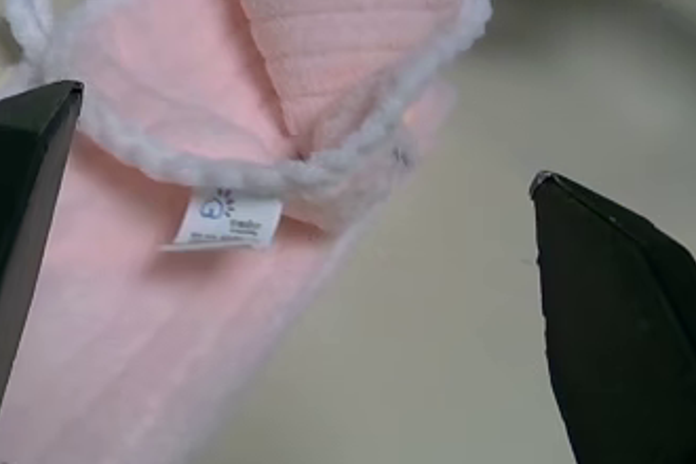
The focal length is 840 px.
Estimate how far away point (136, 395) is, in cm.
21.8
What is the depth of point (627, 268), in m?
0.100
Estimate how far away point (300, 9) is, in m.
0.278
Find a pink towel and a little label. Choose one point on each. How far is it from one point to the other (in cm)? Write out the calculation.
Pink towel: at (332, 32), depth ≈ 27.5 cm
Little label: at (224, 220), depth ≈ 23.2 cm
Gap across the image ≈ 6.5 cm
Depth gap = 27.5 - 23.2 = 4.3 cm
Total distance = sqrt(gap across the image^2 + depth gap^2) = sqrt(6.5^2 + 4.3^2) = 7.8 cm
